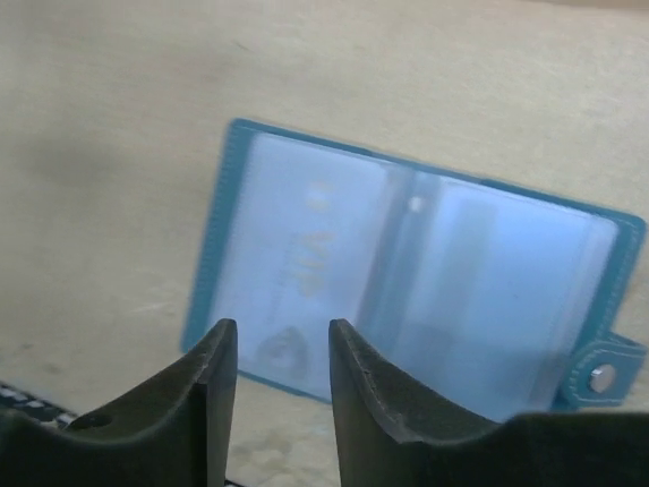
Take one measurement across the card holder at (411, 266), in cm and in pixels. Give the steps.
Physical span ≈ 17.5 cm
Edges: (203, 240), (646, 350)
Span in the image = √((646 − 203)² + (350 − 240)²) = 456 px
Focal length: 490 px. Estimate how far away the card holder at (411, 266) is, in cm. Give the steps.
Depth = focal length × physical span / span in the image = 490 × 17.5 / 456 = 18.8 cm
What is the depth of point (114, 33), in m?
0.211
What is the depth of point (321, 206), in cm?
19.2
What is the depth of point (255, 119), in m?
0.201
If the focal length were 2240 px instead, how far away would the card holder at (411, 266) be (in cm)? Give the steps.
Depth = focal length × physical span / span in the image = 2240 × 17.5 / 456 = 86.0 cm
